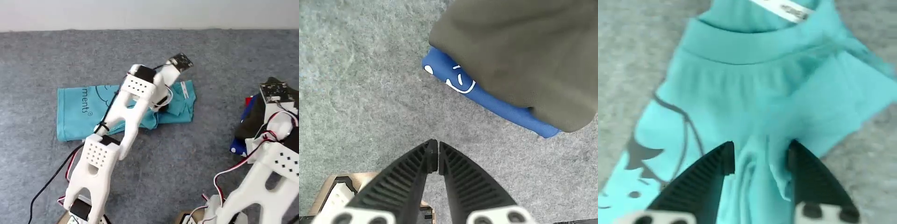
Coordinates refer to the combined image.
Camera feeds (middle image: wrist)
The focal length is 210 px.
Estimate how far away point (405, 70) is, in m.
0.231
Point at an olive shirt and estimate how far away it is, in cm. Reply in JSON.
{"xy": [518, 51], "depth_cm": 17.0}
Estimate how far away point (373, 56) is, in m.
0.224
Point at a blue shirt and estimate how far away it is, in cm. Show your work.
Position in the image: (486, 100)
Opposite edges: (426, 56), (550, 137)
Size in the image = sqrt((550 - 426)^2 + (137 - 56)^2) = 148 px
True size: about 14.3 cm
Depth = focal length * true size / size in the image = 210 * 14.3 / 148 = 20.3 cm
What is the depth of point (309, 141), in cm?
23.7
